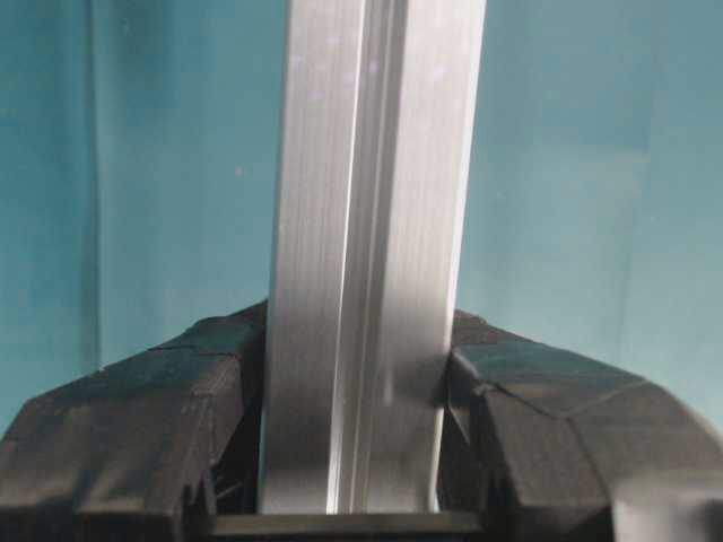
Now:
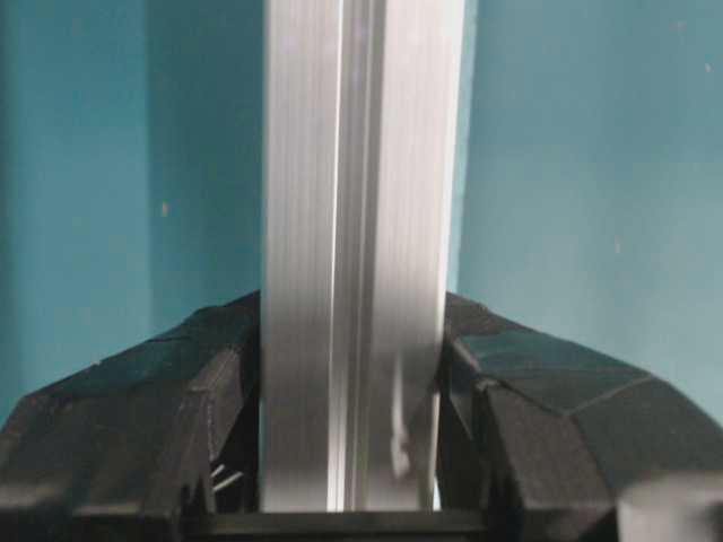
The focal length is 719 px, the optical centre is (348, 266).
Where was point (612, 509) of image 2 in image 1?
on the gripper
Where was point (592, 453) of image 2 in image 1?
on the gripper
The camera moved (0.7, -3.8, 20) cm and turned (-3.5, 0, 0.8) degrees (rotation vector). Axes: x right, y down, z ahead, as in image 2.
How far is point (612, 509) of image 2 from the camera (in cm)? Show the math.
In image 1: it moves with the camera, so can't triangulate
Depth by eye ~ 6.3 cm
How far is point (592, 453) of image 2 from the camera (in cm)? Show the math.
In image 1: it moves with the camera, so can't triangulate
Depth by eye ~ 7.1 cm
